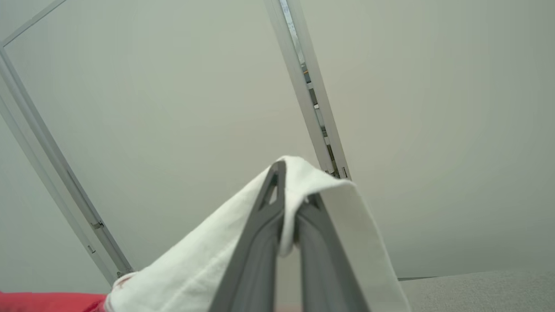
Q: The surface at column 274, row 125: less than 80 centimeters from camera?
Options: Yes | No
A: Yes
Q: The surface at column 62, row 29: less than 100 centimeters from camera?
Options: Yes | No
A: Yes
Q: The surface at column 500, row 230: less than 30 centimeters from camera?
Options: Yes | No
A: No
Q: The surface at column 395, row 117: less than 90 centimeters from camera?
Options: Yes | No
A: Yes
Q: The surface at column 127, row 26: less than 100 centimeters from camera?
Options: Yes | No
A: Yes
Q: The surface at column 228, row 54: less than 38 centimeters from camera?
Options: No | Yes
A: No
